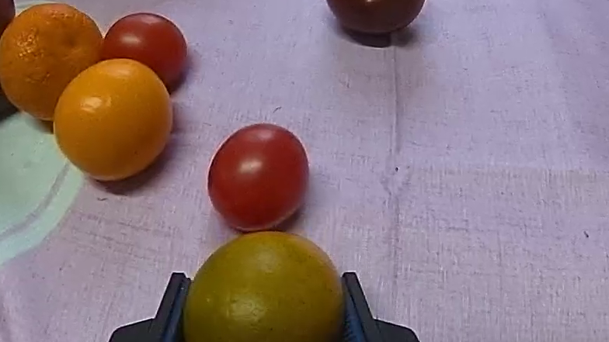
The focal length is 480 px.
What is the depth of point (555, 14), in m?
0.187
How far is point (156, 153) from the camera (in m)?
0.147
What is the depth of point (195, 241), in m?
0.140
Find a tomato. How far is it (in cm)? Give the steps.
Location: (260, 167)
Opposite edges: (208, 177), (307, 177)
Apparent size = 307 - 208 = 99 px
Actual size ~ 2.7 cm
Depth = focal length * actual size / apparent size = 480 * 2.7 / 99 = 13.1 cm
